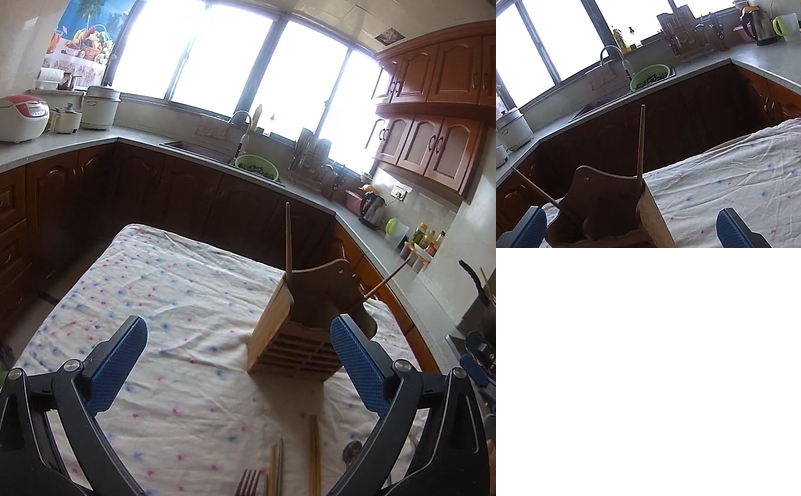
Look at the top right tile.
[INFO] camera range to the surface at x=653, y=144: 58.3 inches
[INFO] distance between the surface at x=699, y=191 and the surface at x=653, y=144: 41.8 inches
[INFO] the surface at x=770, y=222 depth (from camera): 11.0 inches
